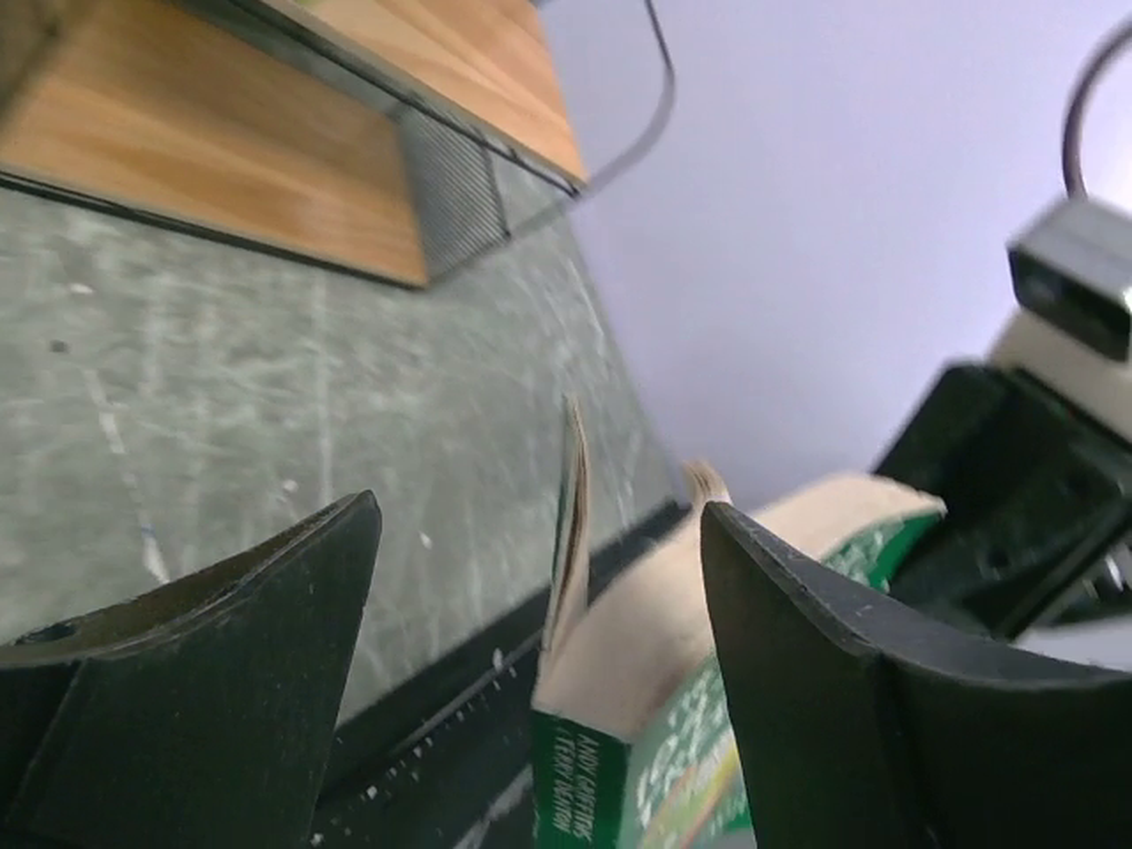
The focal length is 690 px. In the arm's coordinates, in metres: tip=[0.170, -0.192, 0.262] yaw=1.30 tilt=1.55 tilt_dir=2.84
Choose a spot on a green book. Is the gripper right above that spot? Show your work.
Green book: at (634, 759)
Where the gripper would land: (33, 699)
Offset right in the image ≈ 0.033 m
Offset up in the image ≈ -0.045 m
Image right, in the arm's axes = (cos(yaw), sin(yaw)) = (cos(1.30), sin(1.30)) = (0.267, 0.964)
Image up, in the arm's axes = (-sin(yaw), cos(yaw)) = (-0.964, 0.267)
Move = offset right · image right + offset up · image up = 0.033 · (0.267, 0.964) + (-0.045) · (-0.964, 0.267) = (0.052, 0.020) m
Goal = tip + move = (0.170, -0.192) + (0.052, 0.020) = (0.222, -0.172) m
Distance to move = √(0.052² + 0.020²) = 0.056 m
Lined up (within 0.02 m)? 0.056 ≥ 0.02, so no
